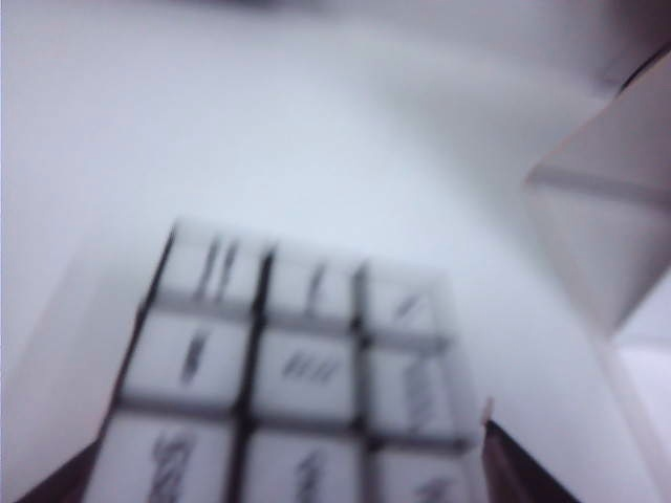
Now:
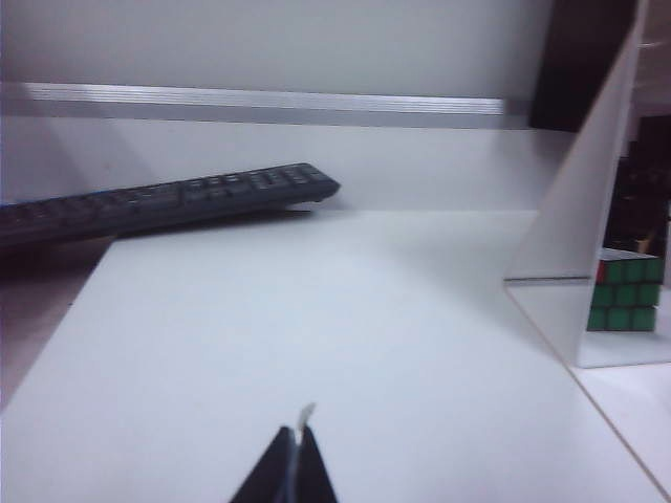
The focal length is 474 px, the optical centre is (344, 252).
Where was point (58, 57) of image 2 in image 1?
out of view
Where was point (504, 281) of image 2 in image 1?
[530, 175]
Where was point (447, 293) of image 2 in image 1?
[444, 178]
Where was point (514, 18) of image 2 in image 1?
out of view
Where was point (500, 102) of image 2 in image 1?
out of view
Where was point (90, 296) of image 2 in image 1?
out of view
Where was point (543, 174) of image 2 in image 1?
[611, 40]
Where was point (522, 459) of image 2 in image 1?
out of view
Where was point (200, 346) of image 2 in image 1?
out of view
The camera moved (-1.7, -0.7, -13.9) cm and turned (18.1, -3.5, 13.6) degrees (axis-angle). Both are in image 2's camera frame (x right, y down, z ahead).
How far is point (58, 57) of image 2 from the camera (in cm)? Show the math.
Same point in image 1: out of view, so can't triangulate
Estimated depth: about 54.1 cm
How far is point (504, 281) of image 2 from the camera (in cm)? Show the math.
Same point in image 1: (530, 175)
Lens distortion: small
Without the rotation = (530, 175) rotated by (-18.1, 3.5, -13.6) degrees = (555, 279)
Shift in x = 555 - 504 = 51 px
Pixels from centre = 555 - 344 = 211 px
Depth = (focal length * move right - pixels from centre * move ahead) / shift = (474 * (-1.7) - 211 * (-13.9)) / 51 = (-805.8 - (-2932.9)) / 51 = 2127.1 / 51 = 41.7 cm
